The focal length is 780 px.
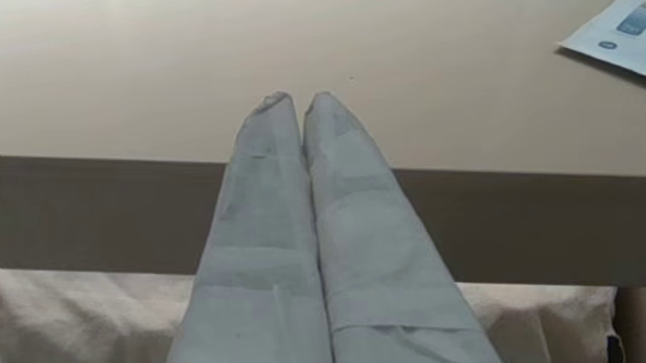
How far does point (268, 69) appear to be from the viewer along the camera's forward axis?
527 millimetres

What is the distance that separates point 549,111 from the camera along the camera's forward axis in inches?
20.38

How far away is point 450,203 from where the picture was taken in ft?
1.557

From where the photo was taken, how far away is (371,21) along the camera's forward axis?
58.9 cm

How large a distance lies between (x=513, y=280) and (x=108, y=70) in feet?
0.979

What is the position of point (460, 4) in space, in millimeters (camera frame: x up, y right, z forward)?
(138, 103, 621)

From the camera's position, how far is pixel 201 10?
0.582m

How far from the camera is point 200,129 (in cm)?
46.7

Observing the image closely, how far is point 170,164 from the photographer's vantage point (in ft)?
1.451

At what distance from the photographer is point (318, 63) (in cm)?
53.8

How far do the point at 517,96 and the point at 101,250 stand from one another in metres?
0.286

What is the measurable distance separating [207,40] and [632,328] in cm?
54.1

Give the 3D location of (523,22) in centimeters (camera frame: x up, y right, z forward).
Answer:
(12.0, 14.7, 60.7)

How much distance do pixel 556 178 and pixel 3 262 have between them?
0.345 metres

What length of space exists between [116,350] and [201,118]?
0.365 m

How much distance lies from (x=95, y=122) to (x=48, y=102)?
38 mm

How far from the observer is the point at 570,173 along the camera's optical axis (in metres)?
0.469

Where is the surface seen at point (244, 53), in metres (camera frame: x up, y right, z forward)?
(0.089, -0.056, 0.538)
